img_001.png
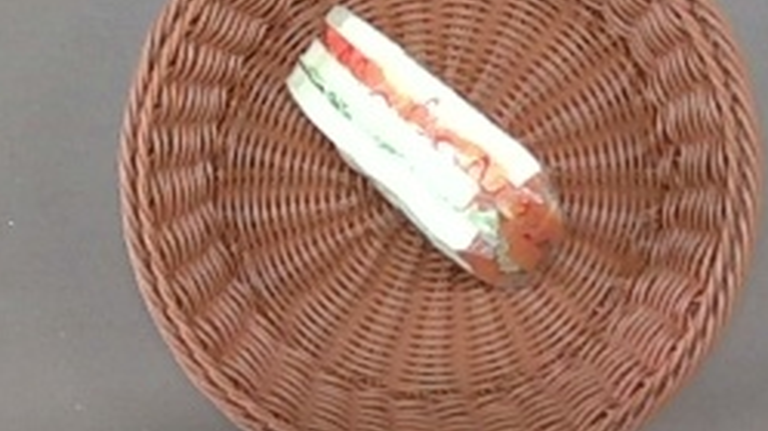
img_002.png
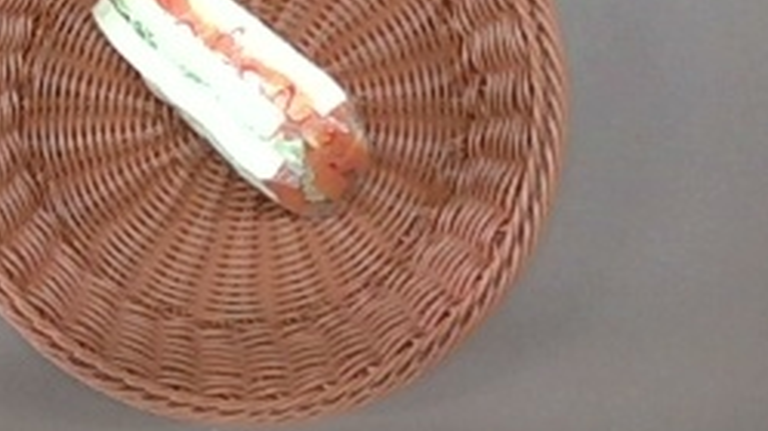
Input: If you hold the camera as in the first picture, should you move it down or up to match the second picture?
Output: Down
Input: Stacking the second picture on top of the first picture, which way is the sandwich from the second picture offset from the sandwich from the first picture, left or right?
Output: Left
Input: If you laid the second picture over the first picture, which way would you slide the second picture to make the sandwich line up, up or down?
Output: Down
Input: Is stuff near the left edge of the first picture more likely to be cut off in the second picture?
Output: Yes
